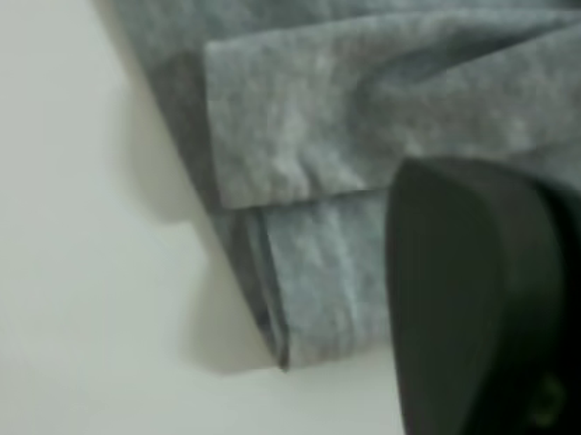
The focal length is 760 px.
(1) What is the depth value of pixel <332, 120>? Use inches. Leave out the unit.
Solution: 8.6
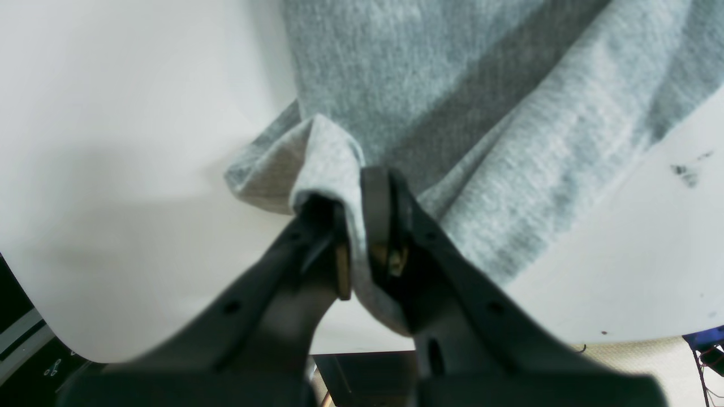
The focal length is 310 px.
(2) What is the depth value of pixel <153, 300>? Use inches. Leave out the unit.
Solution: 9.8
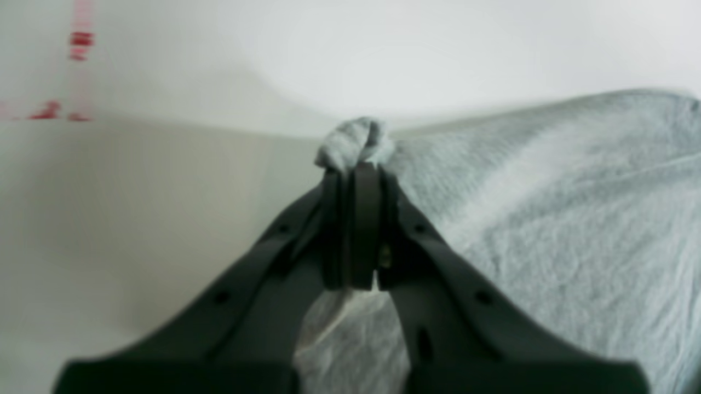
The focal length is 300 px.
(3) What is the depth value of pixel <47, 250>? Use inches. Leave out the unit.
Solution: 6.0
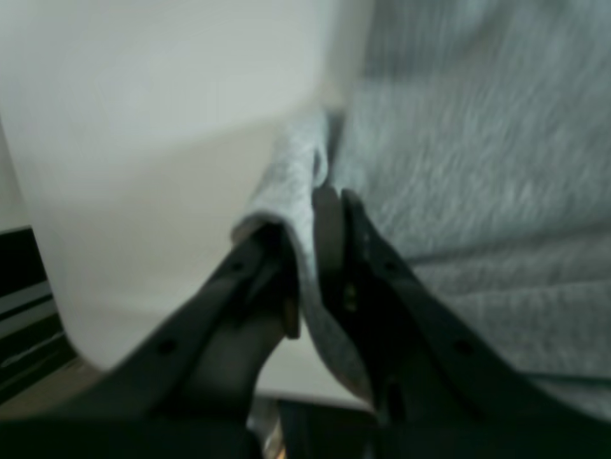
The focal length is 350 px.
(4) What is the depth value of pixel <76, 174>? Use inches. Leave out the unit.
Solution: 12.1
